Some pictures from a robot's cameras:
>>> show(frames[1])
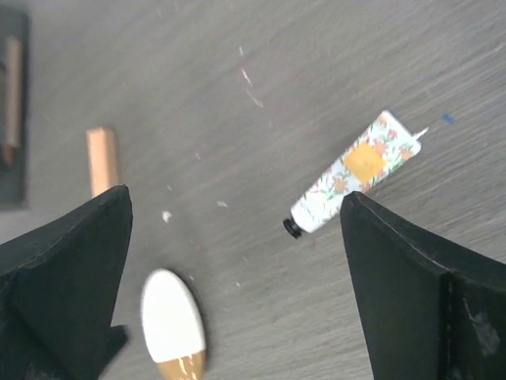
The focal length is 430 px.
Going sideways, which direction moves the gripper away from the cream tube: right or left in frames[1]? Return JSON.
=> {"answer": "left"}
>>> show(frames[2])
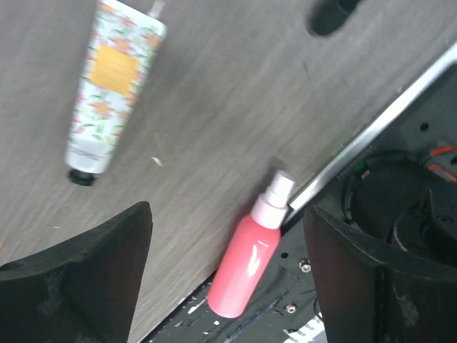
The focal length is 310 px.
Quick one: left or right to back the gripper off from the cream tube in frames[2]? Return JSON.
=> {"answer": "right"}
